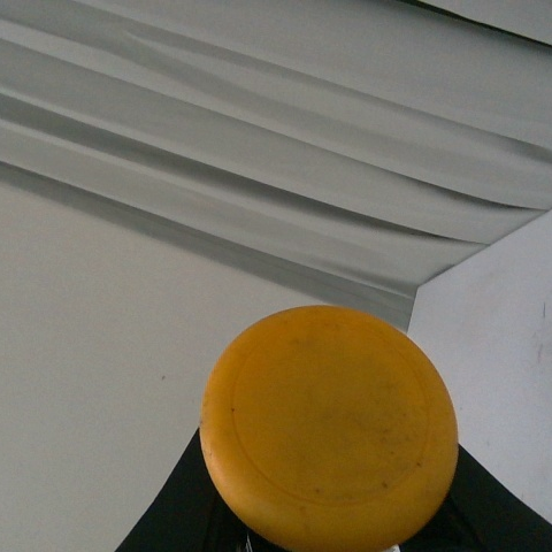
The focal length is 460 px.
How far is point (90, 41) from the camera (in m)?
0.457
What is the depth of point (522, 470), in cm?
46.2
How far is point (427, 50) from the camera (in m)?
0.361
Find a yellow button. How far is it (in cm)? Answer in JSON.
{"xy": [328, 431], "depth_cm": 6.4}
